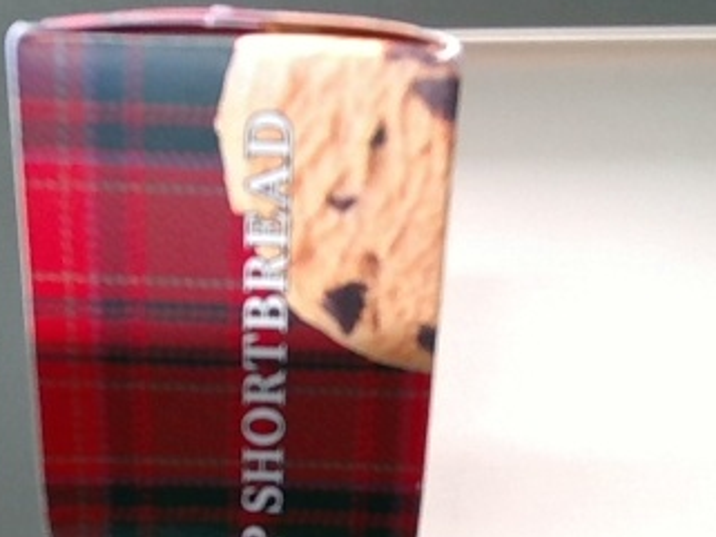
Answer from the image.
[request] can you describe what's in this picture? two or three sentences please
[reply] there's a box with a red and dark green tartan pattern, with the word shortbread printed up its side in pale letters. a picture of a cookie with dark chips is near the top. a plain pale surface is on the right, and the background is grey.
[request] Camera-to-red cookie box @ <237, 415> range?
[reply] approx. 0.089 metres
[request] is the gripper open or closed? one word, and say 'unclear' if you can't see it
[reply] unclear
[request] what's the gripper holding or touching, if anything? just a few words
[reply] can't tell, no gripper in view
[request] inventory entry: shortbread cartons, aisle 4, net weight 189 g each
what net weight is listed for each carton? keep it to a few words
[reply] 189 g each
